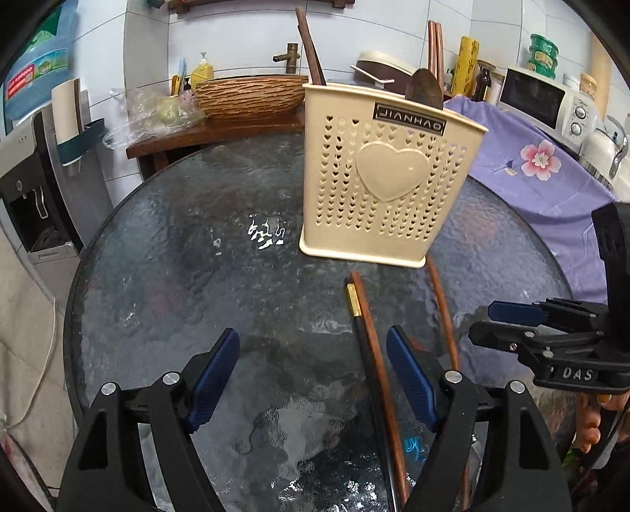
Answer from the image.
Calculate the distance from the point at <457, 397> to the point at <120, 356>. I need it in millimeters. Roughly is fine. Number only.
225
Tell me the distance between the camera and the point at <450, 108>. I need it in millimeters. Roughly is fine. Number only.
777
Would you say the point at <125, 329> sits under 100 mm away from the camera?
No
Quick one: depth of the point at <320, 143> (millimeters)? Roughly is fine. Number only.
155
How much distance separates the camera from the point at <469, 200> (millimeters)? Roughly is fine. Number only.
380
